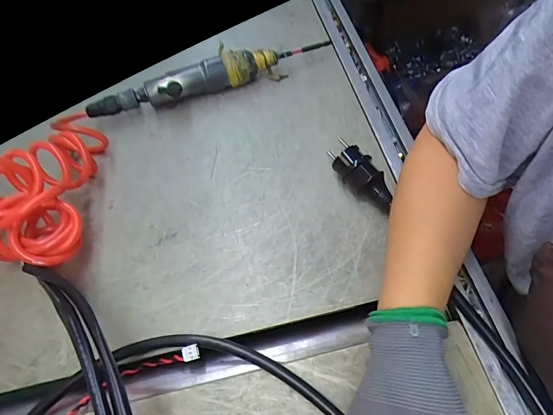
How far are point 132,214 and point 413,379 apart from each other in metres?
0.323

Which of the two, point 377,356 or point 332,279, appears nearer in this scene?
point 377,356

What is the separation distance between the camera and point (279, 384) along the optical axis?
319 mm

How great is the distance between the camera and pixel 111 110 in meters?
0.465

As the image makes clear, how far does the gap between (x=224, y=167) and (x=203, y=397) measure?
0.240 m

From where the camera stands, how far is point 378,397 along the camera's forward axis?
0.783 ft

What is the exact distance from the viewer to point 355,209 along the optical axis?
1.300 feet

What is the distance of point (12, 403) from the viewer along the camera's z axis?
345 mm

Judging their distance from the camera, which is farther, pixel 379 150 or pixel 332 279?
pixel 379 150

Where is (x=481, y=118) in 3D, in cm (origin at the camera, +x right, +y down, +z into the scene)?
(15.1, -6.6, 27.3)

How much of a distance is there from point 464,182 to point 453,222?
3.3 centimetres

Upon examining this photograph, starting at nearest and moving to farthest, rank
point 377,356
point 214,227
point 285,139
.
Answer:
1. point 377,356
2. point 214,227
3. point 285,139

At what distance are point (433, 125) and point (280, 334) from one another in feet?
0.774

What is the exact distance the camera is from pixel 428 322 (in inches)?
9.99

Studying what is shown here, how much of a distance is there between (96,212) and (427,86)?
0.950 m

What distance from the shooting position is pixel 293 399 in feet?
1.027

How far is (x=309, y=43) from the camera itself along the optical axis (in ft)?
1.626

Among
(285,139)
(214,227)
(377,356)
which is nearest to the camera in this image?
(377,356)

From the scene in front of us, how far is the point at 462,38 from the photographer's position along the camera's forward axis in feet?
3.474

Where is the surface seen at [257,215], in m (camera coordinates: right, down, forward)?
(-0.021, 0.008, 0.404)

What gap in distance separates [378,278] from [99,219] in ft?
1.011

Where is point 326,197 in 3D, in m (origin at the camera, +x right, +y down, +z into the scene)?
(0.055, -0.011, 0.405)

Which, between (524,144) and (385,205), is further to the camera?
(385,205)
